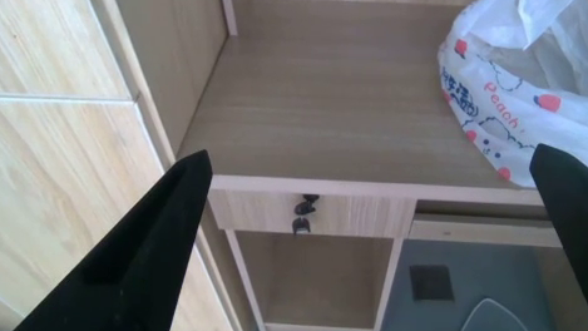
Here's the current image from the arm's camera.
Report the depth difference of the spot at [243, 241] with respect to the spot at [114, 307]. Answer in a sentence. Measured from the camera, the spot at [243, 241] sits behind the spot at [114, 307] by 0.628 metres.
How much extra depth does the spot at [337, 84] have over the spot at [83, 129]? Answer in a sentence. The depth of the spot at [337, 84] exceeds that of the spot at [83, 129] by 0.142 metres.
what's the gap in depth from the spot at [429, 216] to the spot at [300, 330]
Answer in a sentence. The distance from the camera to the spot at [300, 330] minus the distance to the spot at [429, 216] comes out to 0.405 metres.
